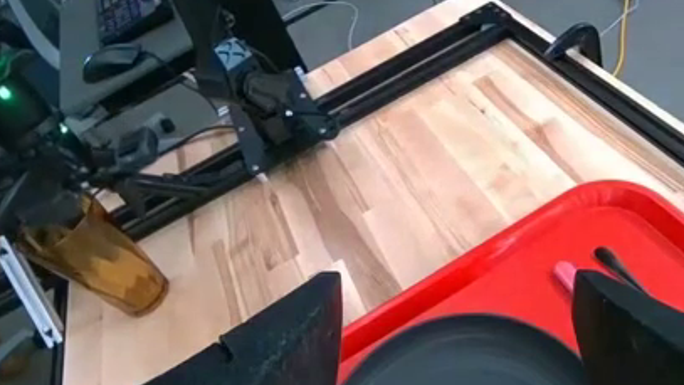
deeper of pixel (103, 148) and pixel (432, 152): pixel (432, 152)
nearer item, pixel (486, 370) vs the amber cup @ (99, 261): pixel (486, 370)
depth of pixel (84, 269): 658 mm
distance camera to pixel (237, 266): 710 mm
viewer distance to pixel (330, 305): 92 mm
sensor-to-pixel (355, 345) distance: 549 mm
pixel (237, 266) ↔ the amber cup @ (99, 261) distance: 154 mm
